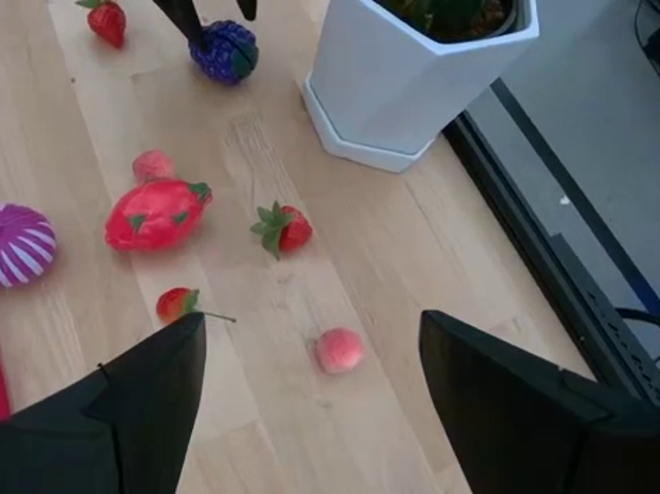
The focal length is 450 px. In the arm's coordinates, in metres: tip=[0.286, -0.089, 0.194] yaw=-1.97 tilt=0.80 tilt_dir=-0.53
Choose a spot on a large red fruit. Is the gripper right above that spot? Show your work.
Large red fruit: pixel (155, 216)
Going straight down, the gripper lands at: (241, 412)
Error right in the picture ≈ -0.064 m
Error up in the picture ≈ 0.115 m
Picture right, in the arm's axes = (cos(yaw), sin(yaw)) = (cos(-1.97), sin(-1.97)) = (-0.389, -0.921)
Picture up, in the arm's axes = (-sin(yaw), cos(yaw)) = (0.921, -0.389)
Move = error right × picture right + error up × picture up = -0.064 × (-0.389, -0.921) + 0.115 × (0.921, -0.389) = (0.131, 0.014) m
Target = tip + move = (0.286, -0.089) + (0.131, 0.014) = (0.417, -0.075) m
Distance to move = √(0.131² + 0.014²) = 0.132 m
Lined up (within 0.02 m)? 0.132 ≥ 0.02, so no
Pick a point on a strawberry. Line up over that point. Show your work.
Strawberry: pixel (284, 228)
Going straight down, the gripper lands at: (241, 412)
Error right in the picture ≈ 0.025 m
Error up in the picture ≈ 0.122 m
Picture right, in the arm's axes = (cos(yaw), sin(yaw)) = (cos(-1.97), sin(-1.97)) = (-0.389, -0.921)
Picture up, in the arm's axes = (-sin(yaw), cos(yaw)) = (0.921, -0.389)
Move = error right × picture right + error up × picture up = 0.025 × (-0.389, -0.921) + 0.122 × (0.921, -0.389) = (0.103, -0.070) m
Target = tip + move = (0.286, -0.089) + (0.103, -0.070) = (0.389, -0.159) m
Distance to move = √(0.103² + (-0.070)²) = 0.125 m
Already lined up (within 0.02 m)? 0.125 ≥ 0.02, so no
